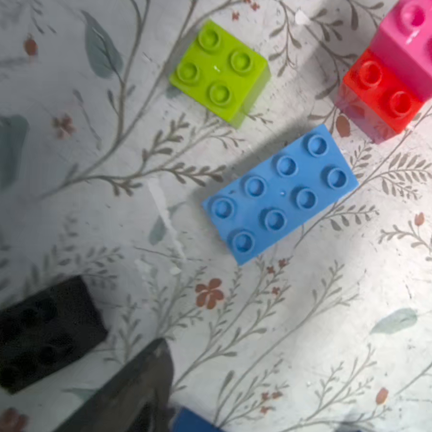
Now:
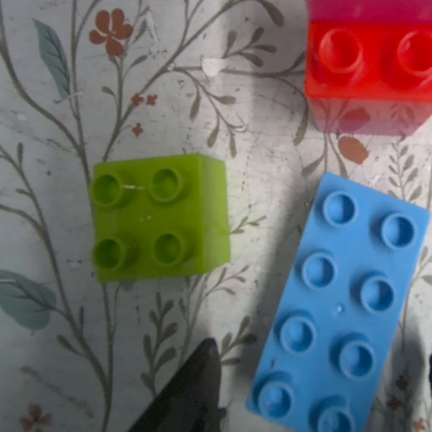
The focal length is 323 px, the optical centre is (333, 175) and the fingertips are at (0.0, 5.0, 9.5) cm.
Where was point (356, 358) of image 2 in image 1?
[275, 221]
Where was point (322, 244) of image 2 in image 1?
[296, 156]
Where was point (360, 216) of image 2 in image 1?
[325, 157]
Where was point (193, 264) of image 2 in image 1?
[225, 112]
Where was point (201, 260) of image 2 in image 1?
[230, 113]
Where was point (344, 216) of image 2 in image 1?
[317, 150]
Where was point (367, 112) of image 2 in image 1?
[364, 113]
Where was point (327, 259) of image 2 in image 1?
[294, 163]
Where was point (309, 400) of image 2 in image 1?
[237, 224]
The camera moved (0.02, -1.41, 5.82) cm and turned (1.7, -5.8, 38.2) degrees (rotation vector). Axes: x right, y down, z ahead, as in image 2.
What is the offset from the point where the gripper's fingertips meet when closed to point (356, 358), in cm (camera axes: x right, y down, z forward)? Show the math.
In image 1: (275, 221)
Lens distortion: small
Corrected for the turn = (275, 221) rotated by (-1.7, 5.8, -38.2) degrees = (349, 245)
Disparity in y = 245 − 358 = -113 px
Pixels from centre = 245 − 175 = 70 px
Depth = (focal length × move down − pixels from centre × move ahead) / disparity = (323 × (-1.41) − 70 × 5.82) / (-113) = (-455.43 − 407.4) / (-113) = -862.83 / (-113) = 7.6 cm
Right of the camera ≈ 0.5 cm
Down from the camera ≈ 4.1 cm
Offset = (right, down, depth) − fingertips = (0.5, 4.1, 7.6) − (0.0, 5.0, 9.5) = (0.5, -0.9, -1.9) cm
Is that point where the fingertips would close? maybe
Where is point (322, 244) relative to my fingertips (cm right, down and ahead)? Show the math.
In image 1: (296, 156)
Lens distortion: small, but non-square pixels can throw off triangulation
Depth ≈ 8.8 cm
Right of the camera = (x − centre x) × depth / focal length = (322 − 333) × 8.8 / 323 = -0.3 cm
Down from the camera = (y − centre y) × depth / focal length = (244 − 175) × 8.8 / 323 = 1.9 cm
Offset = (right, down, depth) − fingertips = (-0.3, 1.9, 8.8) − (0.0, 5.0, 9.5) = (-0.3, -3.1, -0.7) cm
Is that point where the fingertips would close? no
